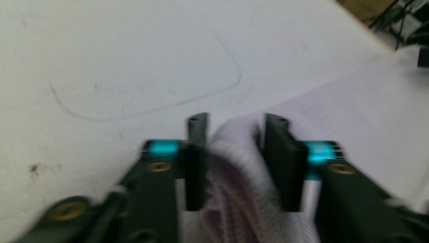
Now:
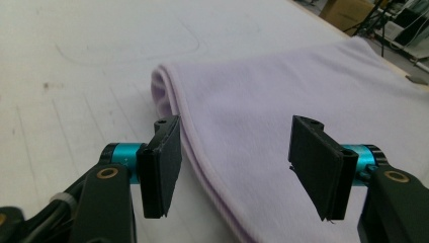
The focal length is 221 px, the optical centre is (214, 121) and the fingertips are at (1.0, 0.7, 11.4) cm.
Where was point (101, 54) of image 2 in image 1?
[115, 98]
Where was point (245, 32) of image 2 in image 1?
[291, 52]
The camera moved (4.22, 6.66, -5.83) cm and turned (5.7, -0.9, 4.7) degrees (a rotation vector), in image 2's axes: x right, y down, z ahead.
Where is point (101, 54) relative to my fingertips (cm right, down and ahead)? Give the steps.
Same point in image 1: (115, 98)
Lens distortion: small
Corrected for the turn = (115, 98) rotated by (-5.7, 0.9, -4.7) degrees = (119, 128)
Parallax in y = 128 - 54 = 74 px
Pixels from centre = 128 - 121 = 7 px
Depth = (focal length * move down - pixels from centre * move ahead) / parallax = (221 * 6.66 - 7 * (-5.83)) / 74 = (1471.86 - (-40.81)) / 74 = 1512.67 / 74 = 20.4 cm
Right of the camera: about -10.6 cm
Down from the camera: about -6.3 cm
Offset = (right, down, depth) - fingertips = (-10.6, -6.3, 20.4) - (1.0, 0.7, 11.4) = (-11.6, -7.0, 9.0) cm
Would closing now pinch that exact spot? no
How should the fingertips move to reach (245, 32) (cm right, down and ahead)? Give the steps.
Same point in image 1: (291, 52)
Lens distortion: small
Corrected for the turn = (291, 52) rotated by (-5.7, 0.9, -4.7) degrees = (288, 69)
Parallax in x = 288 - 245 = 43 px
Pixels from centre = 288 - 214 = 74 px
Depth = (focal length * move right - pixels from centre * move ahead) / parallax = (221 * 4.22 - 74 * (-5.83)) / 43 = (932.62 - (-431.42)) / 43 = 1364.04 / 43 = 31.7 cm
Right of the camera = (x - centre x) * depth / focal length = (245 - 214) * 31.7 / 221 = 4.4 cm
Down from the camera = (y - centre y) * depth / focal length = (32 - 121) * 31.7 / 221 = -12.8 cm
Offset = (right, down, depth) - fingertips = (4.4, -12.8, 31.7) - (1.0, 0.7, 11.4) = (3.4, -13.5, 20.3) cm
Would closing now pinch that exact spot? no
